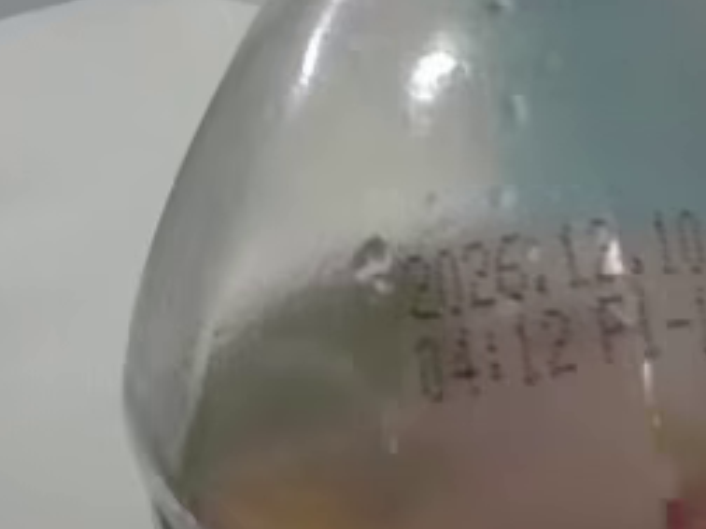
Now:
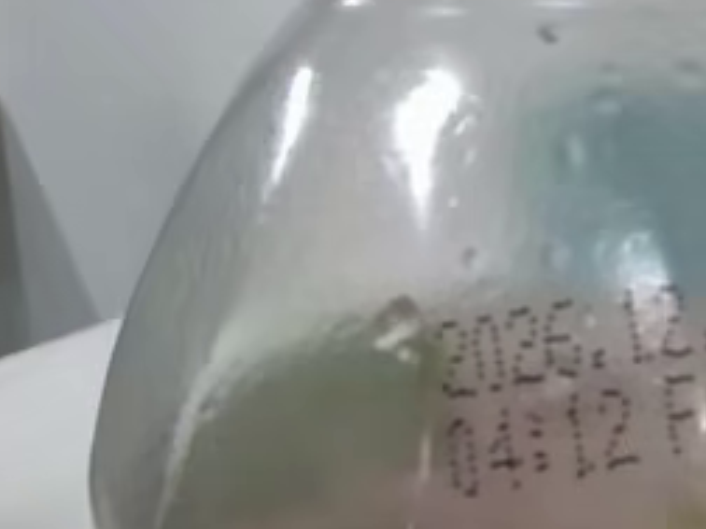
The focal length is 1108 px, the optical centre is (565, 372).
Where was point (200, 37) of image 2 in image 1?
out of view
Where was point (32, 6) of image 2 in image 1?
out of view
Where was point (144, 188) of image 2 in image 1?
out of view
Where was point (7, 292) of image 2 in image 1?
out of view
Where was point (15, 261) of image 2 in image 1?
out of view
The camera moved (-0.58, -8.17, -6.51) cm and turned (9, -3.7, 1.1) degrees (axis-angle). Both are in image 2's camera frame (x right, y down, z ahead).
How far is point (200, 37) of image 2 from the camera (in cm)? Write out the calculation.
In image 1: out of view, so can't triangulate
Estimated depth ≈ 90.2 cm
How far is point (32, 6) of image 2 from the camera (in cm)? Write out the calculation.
In image 1: out of view, so can't triangulate
Estimated depth ≈ 117.3 cm
